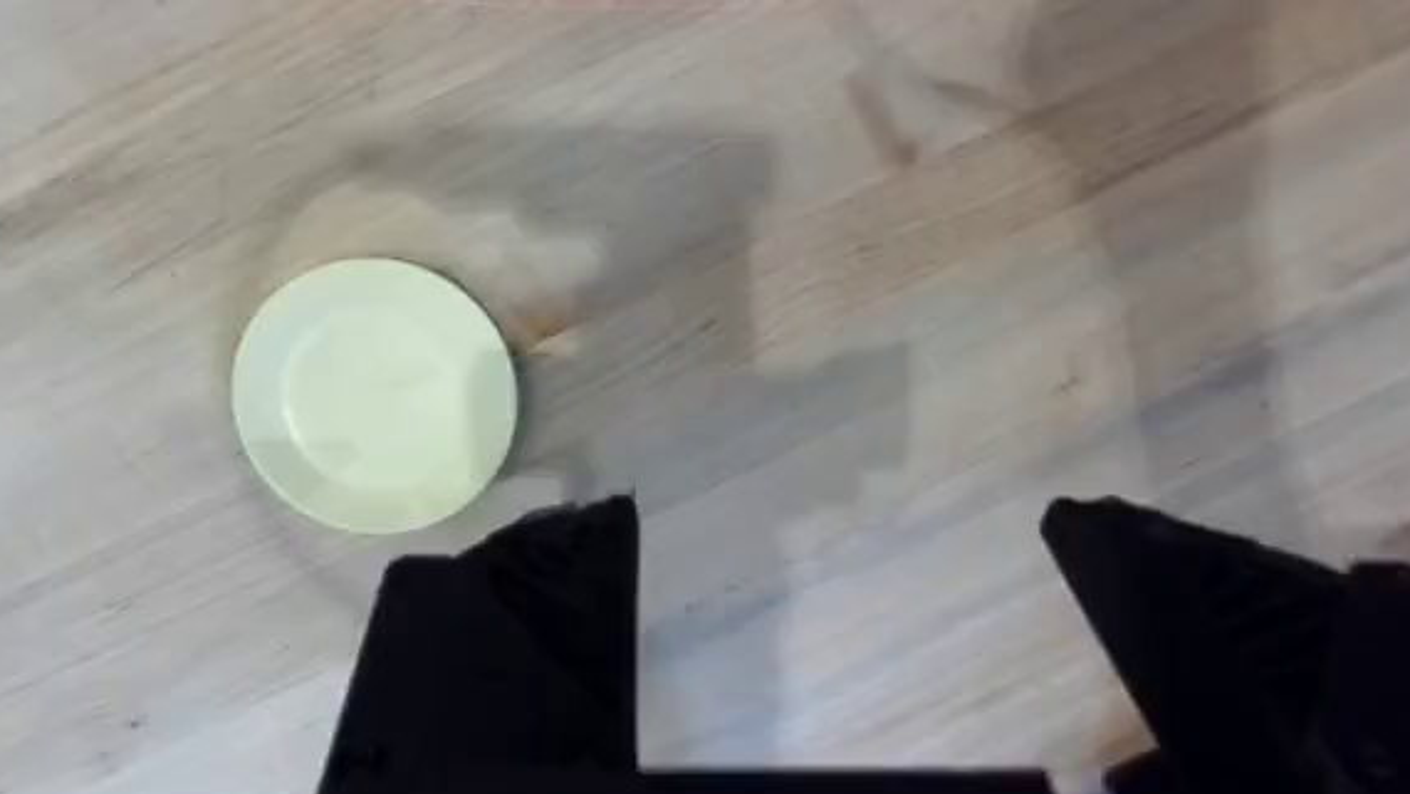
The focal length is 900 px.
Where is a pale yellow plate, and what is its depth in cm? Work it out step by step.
Position in the image: (374, 367)
Edges: (233, 397), (515, 397)
Size in the image = 515 - 233 = 282 px
Physical size ≈ 11.5 cm
Depth = focal length * physical size / size in the image = 900 * 11.5 / 282 = 36.7 cm
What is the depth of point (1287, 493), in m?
0.437
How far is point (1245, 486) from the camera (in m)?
0.435
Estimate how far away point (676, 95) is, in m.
0.371
